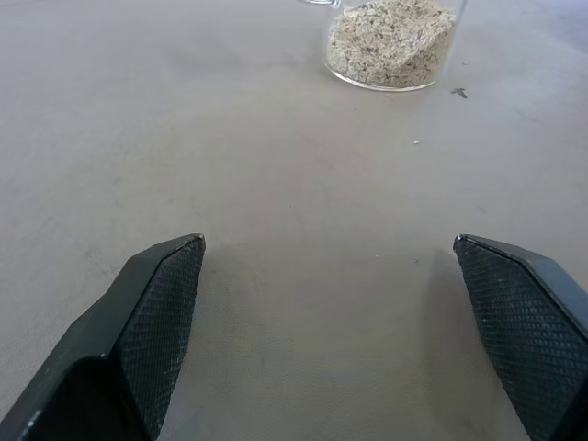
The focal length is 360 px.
- Less than 80 mm from the camera: is that where the oatmeal at (391,41) is? (Y/N)
- N.
- What depth would a depth sensor at the camera report for pixel (378,235)?
- 116 mm.
- Compute the norm of the vector from pixel (345,205) to the oatmeal at (391,41).
- 100 mm.
- depth of pixel (514,400)
- 72 mm.
- depth from camera for pixel (345,205)
- 125 mm.
- what is distance of pixel (476,277) to the camera
- 89 mm.
